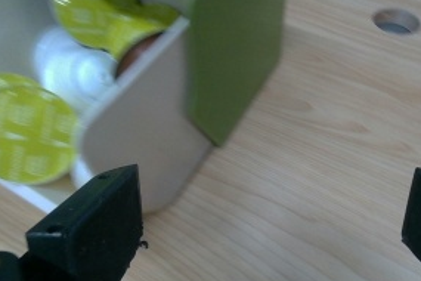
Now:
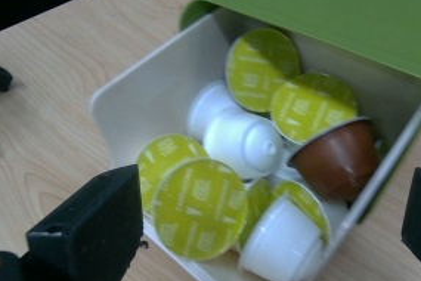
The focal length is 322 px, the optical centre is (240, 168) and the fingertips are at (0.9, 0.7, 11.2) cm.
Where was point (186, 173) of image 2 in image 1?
[0, 99]
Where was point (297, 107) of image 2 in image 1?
[131, 37]
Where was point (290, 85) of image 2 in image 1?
[124, 18]
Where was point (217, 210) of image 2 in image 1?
[45, 135]
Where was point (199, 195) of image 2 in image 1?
[19, 120]
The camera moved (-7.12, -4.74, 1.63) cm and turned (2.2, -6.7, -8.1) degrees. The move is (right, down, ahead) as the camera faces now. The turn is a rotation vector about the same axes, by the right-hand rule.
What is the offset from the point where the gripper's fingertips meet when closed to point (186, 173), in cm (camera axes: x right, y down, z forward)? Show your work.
Same point in image 1: (0, 99)
Lens distortion: small
With the camera's turn undone = (0, 99) rotated by (-2.2, 6.7, 8.1) degrees = (66, 88)
Parallax in x = 66 - 186 = -120 px
Pixels from centre = 66 - 240 = -174 px
Depth = (focal length * move right - pixels from centre * move ahead) / parallax = (322 * (-7.12) - (-174) * 1.63) / (-120) = (-2292.64 - (-283.62)) / (-120) = -2009.02 / (-120) = 16.7 cm
Right of the camera = (x - centre x) * depth / focal length = (186 - 240) * 16.7 / 322 = -2.8 cm
Down from the camera = (y - centre y) * depth / focal length = (173 - 168) * 16.7 / 322 = 0.3 cm
Offset = (right, down, depth) - fingertips = (-2.8, 0.3, 16.7) - (0.9, 0.7, 11.2) = (-3.7, -0.4, 5.5) cm
Would closing now pinch that exact spot? no
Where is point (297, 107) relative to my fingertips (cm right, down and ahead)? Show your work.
Same point in image 1: (131, 37)
Lens distortion: small
With the camera's turn undone = (131, 37) rotated by (-2.2, 6.7, 8.1) degrees = (190, 44)
Parallax in x = 190 - 297 = -107 px
Pixels from centre = 190 - 240 = -50 px
Depth = (focal length * move right - pixels from centre * move ahead) / parallax = (322 * (-7.12) - (-50) * 1.63) / (-107) = (-2292.64 - (-81.5)) / (-107) = -2211.14 / (-107) = 20.7 cm
Right of the camera = (x - centre x) * depth / focal length = (297 - 240) * 20.7 / 322 = 3.7 cm
Down from the camera = (y - centre y) * depth / focal length = (107 - 168) * 20.7 / 322 = -3.9 cm
Offset = (right, down, depth) - fingertips = (3.7, -3.9, 20.7) - (0.9, 0.7, 11.2) = (2.8, -4.6, 9.5) cm
Would closing now pinch that exact spot? no
